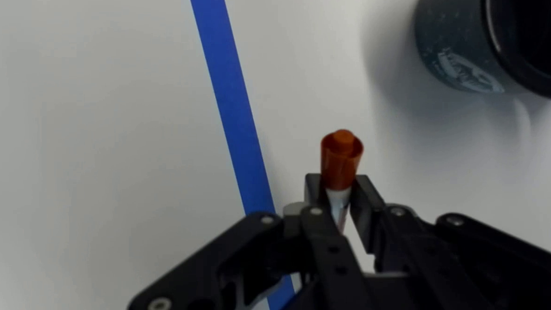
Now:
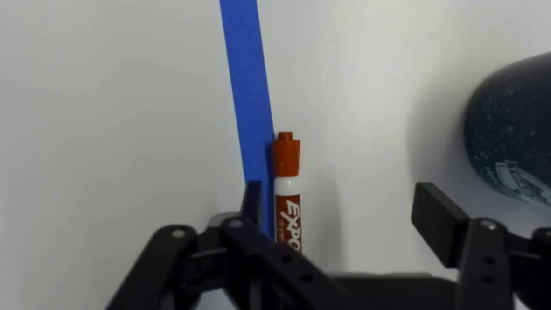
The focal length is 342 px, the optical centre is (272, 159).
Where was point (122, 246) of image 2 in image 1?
[116, 166]
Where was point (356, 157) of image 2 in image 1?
[315, 66]
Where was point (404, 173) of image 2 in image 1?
[364, 78]
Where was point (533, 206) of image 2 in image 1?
[485, 98]
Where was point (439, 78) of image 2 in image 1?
out of view
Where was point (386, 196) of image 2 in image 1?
[346, 101]
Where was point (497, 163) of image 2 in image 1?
[439, 54]
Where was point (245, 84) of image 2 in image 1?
[205, 6]
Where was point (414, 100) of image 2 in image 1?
[365, 6]
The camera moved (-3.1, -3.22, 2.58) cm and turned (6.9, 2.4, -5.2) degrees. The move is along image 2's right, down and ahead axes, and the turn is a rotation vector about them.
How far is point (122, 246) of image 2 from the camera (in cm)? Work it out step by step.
Match in image 1: (116, 166)
Lens distortion: small
With the camera's turn undone = (116, 166) rotated by (-6.9, -2.4, 5.2) degrees = (95, 193)
Shift in y = 193 - 246 = -53 px
Pixels from centre = 193 - 159 = 34 px
Depth = (focal length * move down - pixels from centre * move ahead) / shift = (342 * (-3.22) - 34 * 2.58) / (-53) = (-1101.24 - 87.72) / (-53) = -1188.96 / (-53) = 22.4 cm
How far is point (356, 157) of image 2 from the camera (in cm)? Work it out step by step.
Match in image 1: (315, 66)
Lens distortion: small
With the camera's turn undone = (315, 66) rotated by (-6.9, -2.4, 5.2) degrees = (306, 113)
Shift in x = 306 - 356 = -50 px
Pixels from centre = 306 - 272 = 34 px
Depth = (focal length * move right - pixels from centre * move ahead) / shift = (342 * (-3.1) - 34 * 2.58) / (-50) = (-1060.2 - 87.72) / (-50) = -1147.92 / (-50) = 23.0 cm
